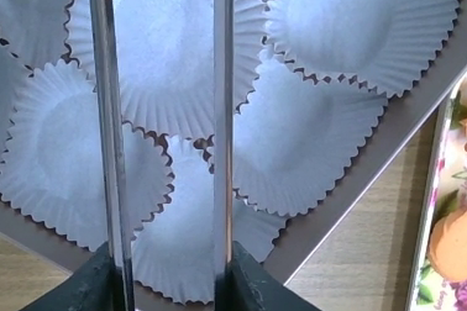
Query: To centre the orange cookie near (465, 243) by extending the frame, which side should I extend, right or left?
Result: right
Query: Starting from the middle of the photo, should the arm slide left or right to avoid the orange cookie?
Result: left
